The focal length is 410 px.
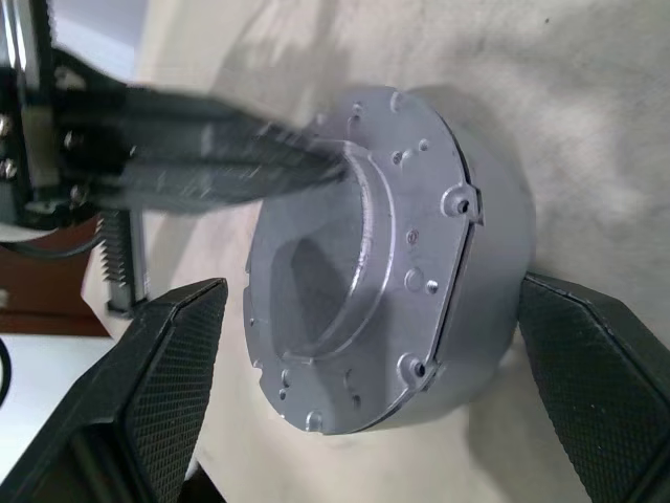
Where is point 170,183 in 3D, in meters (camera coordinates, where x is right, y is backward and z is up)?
(-0.041, -0.105, 0.017)

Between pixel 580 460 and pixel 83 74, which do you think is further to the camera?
pixel 83 74

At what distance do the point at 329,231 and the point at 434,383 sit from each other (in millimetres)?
46

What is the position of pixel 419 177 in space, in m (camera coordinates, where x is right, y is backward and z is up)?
(0.019, -0.088, 0.016)

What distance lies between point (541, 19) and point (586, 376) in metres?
0.091

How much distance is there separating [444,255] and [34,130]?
103 mm

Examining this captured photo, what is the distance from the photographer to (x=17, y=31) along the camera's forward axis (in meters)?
0.097

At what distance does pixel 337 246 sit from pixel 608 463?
2.61 inches

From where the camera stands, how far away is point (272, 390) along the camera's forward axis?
11.8 centimetres

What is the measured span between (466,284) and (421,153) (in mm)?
30

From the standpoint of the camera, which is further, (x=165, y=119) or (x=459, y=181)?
(x=165, y=119)

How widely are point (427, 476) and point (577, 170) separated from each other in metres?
0.091

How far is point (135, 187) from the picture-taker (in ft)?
0.353

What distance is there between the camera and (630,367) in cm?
6.1

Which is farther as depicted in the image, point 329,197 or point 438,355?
point 329,197

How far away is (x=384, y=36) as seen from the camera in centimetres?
15.6

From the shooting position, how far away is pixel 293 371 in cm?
11.1

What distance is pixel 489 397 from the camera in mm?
106

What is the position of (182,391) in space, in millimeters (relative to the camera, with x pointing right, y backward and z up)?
(-26, -72, -24)

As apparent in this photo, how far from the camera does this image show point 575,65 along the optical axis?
9.8cm

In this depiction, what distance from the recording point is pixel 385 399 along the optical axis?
8.2 cm
